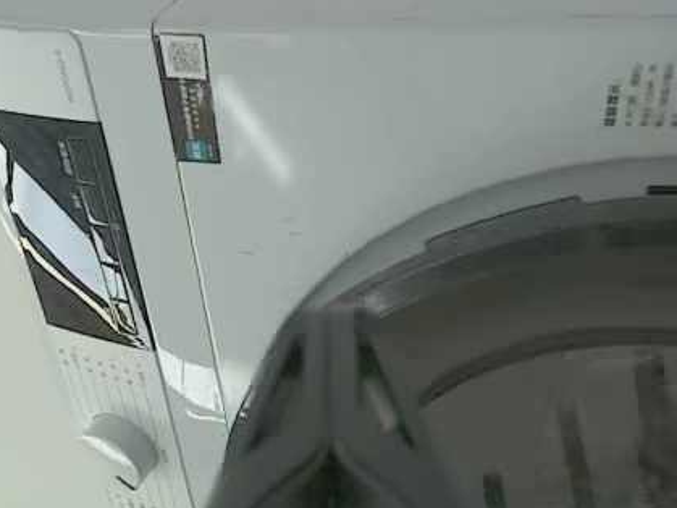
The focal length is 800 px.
Q1. Camera-to-control panel range (mm)? Return JSON.
A1. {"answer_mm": 452}

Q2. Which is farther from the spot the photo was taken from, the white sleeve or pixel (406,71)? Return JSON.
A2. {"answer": null}

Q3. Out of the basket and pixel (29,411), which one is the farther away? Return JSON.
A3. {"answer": null}

Q4. What's the length of the vector from pixel (378,237) to pixel (18,36) (mm)? Return JSON.
A4. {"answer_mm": 204}

Q5. Could you check which is nearer to the camera, pixel (12,175) or pixel (477,144)? Return JSON.
A5. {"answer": "pixel (477,144)"}

